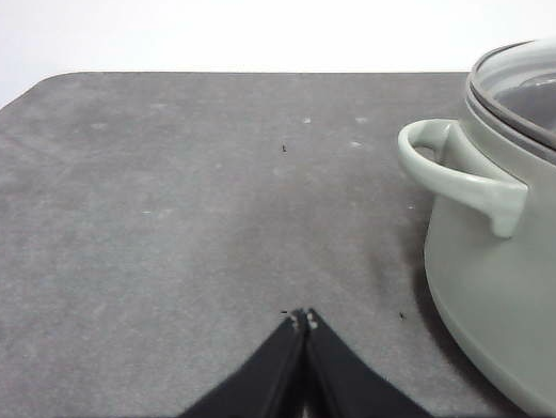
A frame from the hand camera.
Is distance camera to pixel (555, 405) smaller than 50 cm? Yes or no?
yes

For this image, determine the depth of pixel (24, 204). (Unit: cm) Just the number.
43.3

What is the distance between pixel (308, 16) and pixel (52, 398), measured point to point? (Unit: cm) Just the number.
62.4

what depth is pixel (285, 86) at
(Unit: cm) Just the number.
70.2

